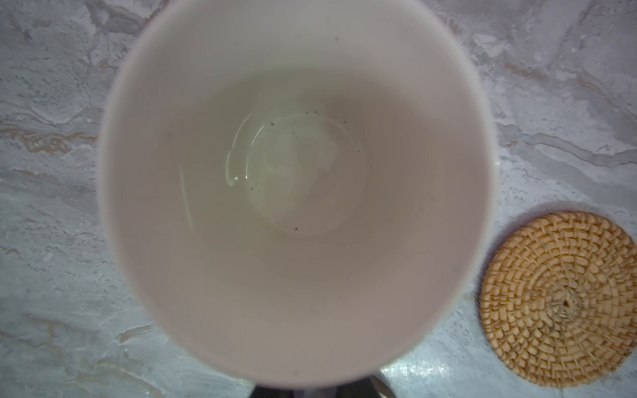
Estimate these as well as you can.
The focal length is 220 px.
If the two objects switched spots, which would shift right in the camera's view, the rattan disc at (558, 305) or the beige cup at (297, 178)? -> the beige cup
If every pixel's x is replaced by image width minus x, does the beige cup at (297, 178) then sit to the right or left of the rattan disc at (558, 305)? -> right
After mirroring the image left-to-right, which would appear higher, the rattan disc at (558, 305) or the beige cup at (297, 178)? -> the beige cup
